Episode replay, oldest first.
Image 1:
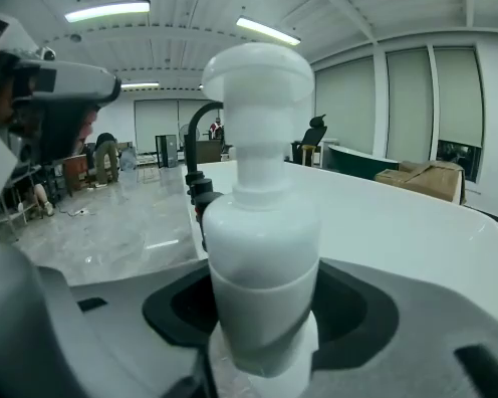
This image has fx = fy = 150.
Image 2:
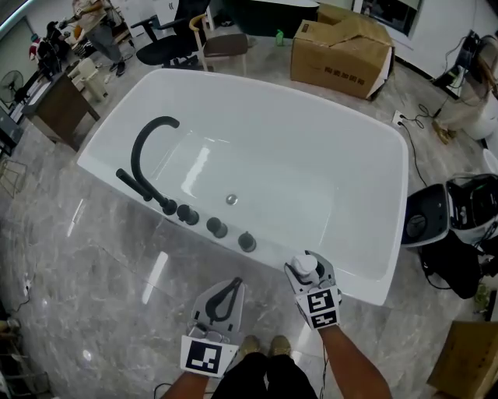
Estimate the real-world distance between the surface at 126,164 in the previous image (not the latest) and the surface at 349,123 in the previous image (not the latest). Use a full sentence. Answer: The actual distance between the surface at 126,164 in the previous image (not the latest) and the surface at 349,123 in the previous image (not the latest) is close to 6.92 m.
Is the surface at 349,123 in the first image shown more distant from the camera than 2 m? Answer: yes
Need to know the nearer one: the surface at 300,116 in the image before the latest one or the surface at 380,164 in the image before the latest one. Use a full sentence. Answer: Of the surface at 300,116 in the image before the latest one and the surface at 380,164 in the image before the latest one, nearest the camera position is the surface at 380,164 in the image before the latest one.
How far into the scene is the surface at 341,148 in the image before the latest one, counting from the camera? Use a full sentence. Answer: The image puts the surface at 341,148 in the image before the latest one at a depth of 2.46 m.
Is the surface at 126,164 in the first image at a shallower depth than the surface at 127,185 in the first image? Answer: no
